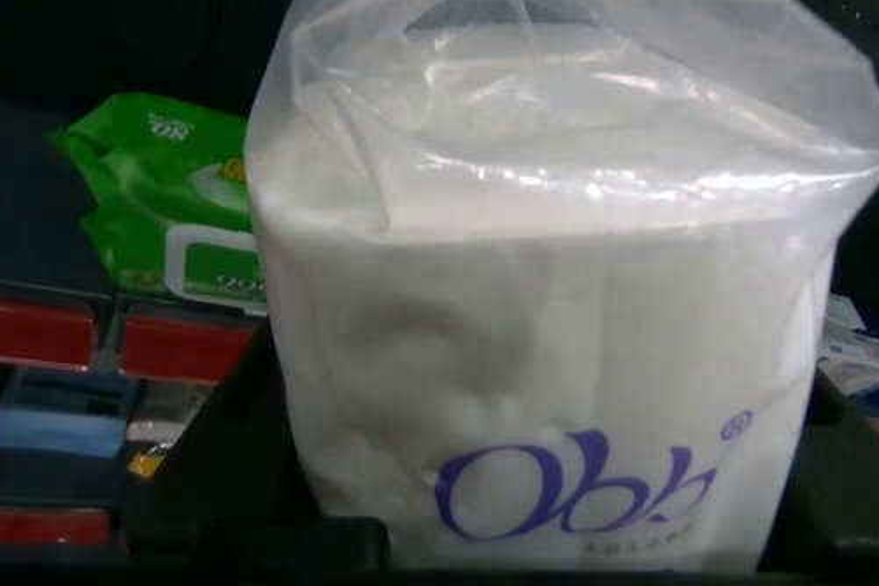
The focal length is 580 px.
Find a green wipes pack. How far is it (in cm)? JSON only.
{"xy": [153, 148], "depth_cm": 26.9}
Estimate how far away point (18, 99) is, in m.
0.38
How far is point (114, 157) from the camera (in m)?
0.25
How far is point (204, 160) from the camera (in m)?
0.28
